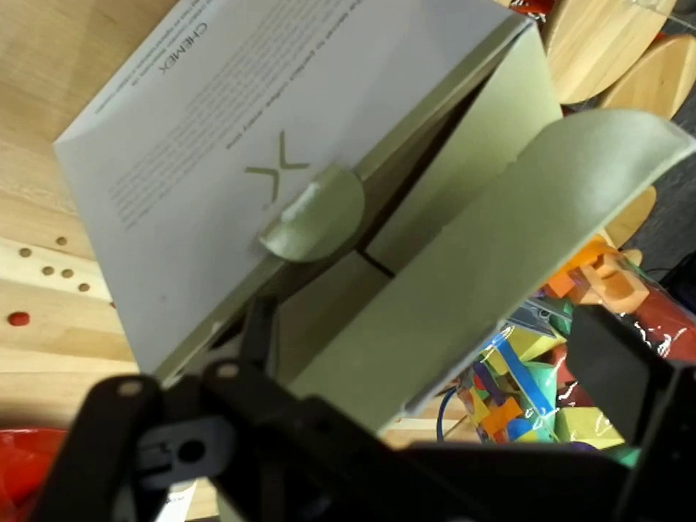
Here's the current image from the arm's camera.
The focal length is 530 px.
Any idea how far the spot at pixel <185, 137> is from the spot at pixel <432, 48>? Answer in m.
Answer:
0.093 m
Any idea how far the spot at pixel <155, 233> is from the spot at pixel <159, 202>? Answer in m.
Answer:
0.012 m
Any idea how far the spot at pixel <93, 494> is from the spot at pixel <672, 38>? Answer in m.
Answer:
1.415 m
From where this photo was taken, how far away is the spot at pixel <672, 38>? Answer in m.
Answer:
1.172 m
